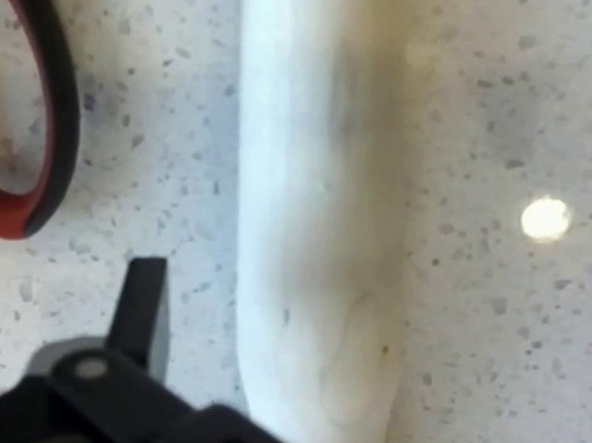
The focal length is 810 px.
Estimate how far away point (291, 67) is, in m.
0.15
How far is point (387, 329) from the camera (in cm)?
17.9
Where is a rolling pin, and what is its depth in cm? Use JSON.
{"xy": [320, 317], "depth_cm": 17.2}
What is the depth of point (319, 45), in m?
0.15
